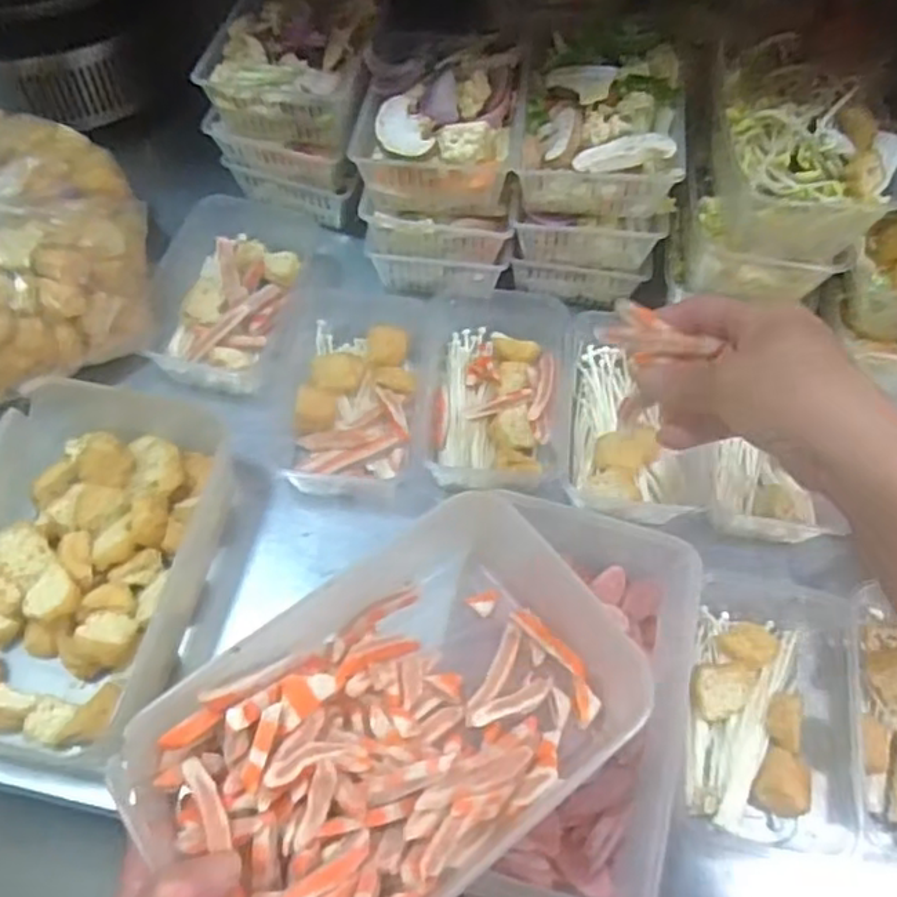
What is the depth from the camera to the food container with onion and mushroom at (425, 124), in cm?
61.6
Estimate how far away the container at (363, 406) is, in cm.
63.9
